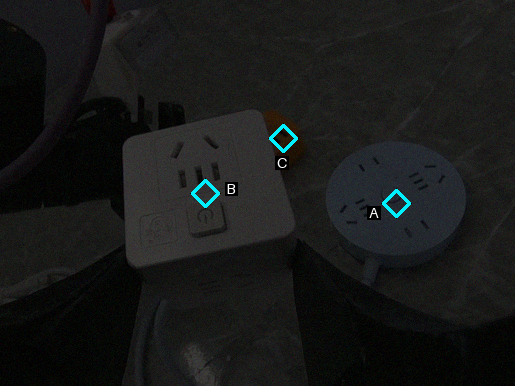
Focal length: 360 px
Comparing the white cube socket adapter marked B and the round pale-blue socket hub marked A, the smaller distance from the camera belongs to the white cube socket adapter.
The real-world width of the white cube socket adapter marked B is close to 58 millimetres.
